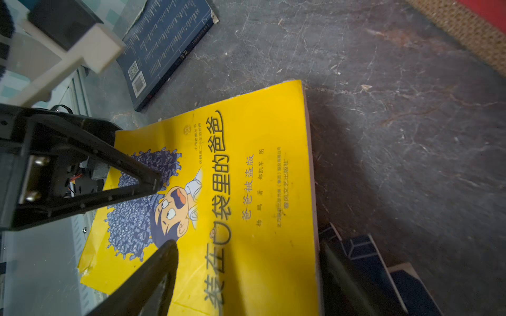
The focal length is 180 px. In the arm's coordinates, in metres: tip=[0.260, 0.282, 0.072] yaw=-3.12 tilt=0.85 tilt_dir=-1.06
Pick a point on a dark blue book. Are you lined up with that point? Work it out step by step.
Dark blue book: at (173, 23)
Where the gripper would land if it went straight down: (258, 250)
Offset right in the picture ≈ -0.155 m
Offset up in the picture ≈ 0.271 m
Picture right, in the arm's axes = (cos(yaw), sin(yaw)) = (cos(-3.12), sin(-3.12)) = (-1.000, -0.022)
Picture up, in the arm's axes = (-sin(yaw), cos(yaw)) = (0.022, -1.000)
Move = offset right * picture right + offset up * picture up = -0.155 * (-1.000, -0.022) + 0.271 * (0.022, -1.000) = (0.161, -0.268) m
Goal = tip + move = (0.260, 0.282) + (0.161, -0.268) = (0.421, 0.014) m
Length of the move = sqrt(0.161^2 + (-0.268)^2) = 0.313 m
Lined up (within 0.02 m)? 0.313 >= 0.02, so no
